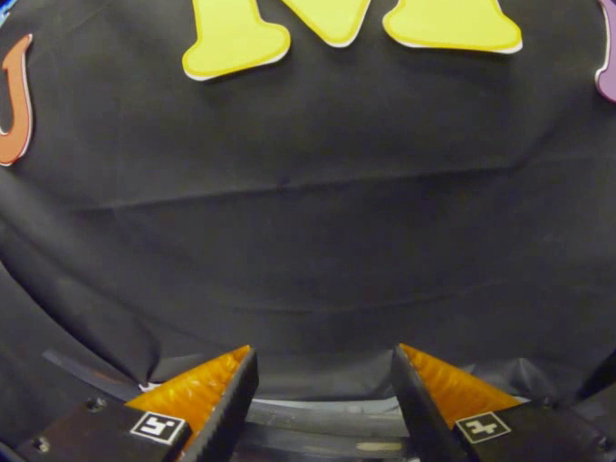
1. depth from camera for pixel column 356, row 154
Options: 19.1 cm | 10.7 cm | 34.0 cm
34.0 cm
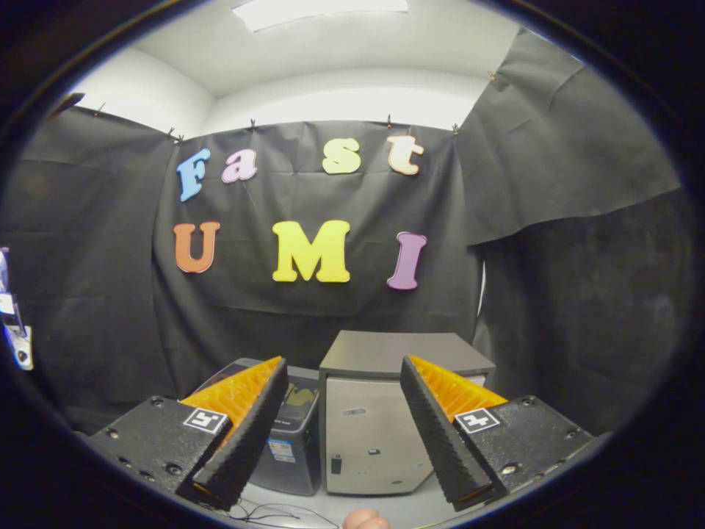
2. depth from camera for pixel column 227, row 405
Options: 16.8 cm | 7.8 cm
7.8 cm
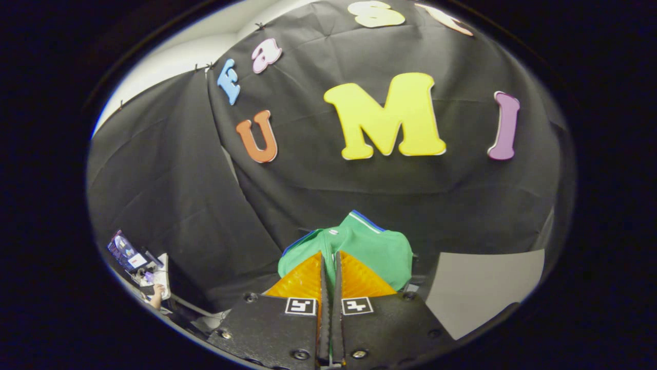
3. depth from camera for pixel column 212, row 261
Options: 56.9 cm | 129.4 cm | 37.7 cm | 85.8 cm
85.8 cm
